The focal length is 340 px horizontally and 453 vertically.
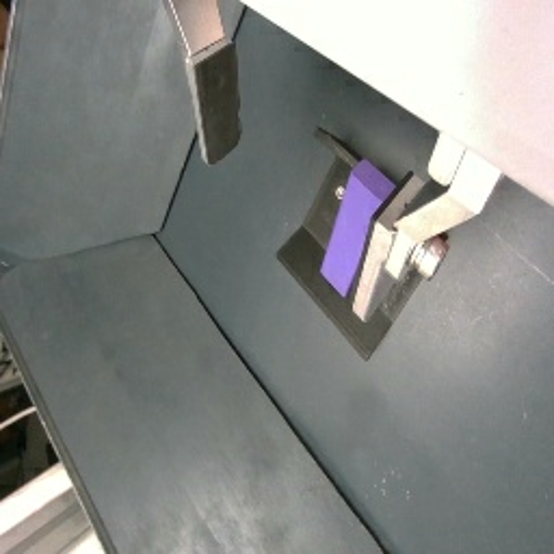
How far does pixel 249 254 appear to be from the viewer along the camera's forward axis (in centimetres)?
41.0

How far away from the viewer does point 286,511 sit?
35.9 centimetres

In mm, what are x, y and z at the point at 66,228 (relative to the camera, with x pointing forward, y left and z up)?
(458, 280, 50)

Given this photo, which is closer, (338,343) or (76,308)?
(338,343)

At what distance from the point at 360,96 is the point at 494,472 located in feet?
0.947

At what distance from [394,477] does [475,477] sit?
7.3cm

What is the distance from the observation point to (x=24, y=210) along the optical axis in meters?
0.443

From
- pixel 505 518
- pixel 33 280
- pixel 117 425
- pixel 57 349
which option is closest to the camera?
pixel 505 518

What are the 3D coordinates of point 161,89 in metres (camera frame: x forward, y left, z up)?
(0.400, 0.130, 0.167)

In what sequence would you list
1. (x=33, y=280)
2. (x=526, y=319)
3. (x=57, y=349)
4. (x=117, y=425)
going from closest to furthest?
1. (x=526, y=319)
2. (x=117, y=425)
3. (x=57, y=349)
4. (x=33, y=280)

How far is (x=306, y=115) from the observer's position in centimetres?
35.8

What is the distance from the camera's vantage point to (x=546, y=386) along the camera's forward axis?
10.82 inches

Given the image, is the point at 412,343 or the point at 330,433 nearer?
the point at 412,343

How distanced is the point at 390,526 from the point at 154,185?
41.2 cm

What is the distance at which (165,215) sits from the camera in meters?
0.470

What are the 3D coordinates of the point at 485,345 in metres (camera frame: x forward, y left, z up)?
(0.294, -0.189, -0.045)

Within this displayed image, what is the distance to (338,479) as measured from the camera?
376mm

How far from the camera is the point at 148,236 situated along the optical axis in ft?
1.575

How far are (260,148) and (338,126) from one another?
0.093m

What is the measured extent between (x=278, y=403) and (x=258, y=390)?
1.06 inches

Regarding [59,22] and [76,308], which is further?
[76,308]

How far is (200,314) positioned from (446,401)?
28.9 centimetres

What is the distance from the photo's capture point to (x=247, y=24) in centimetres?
38.3
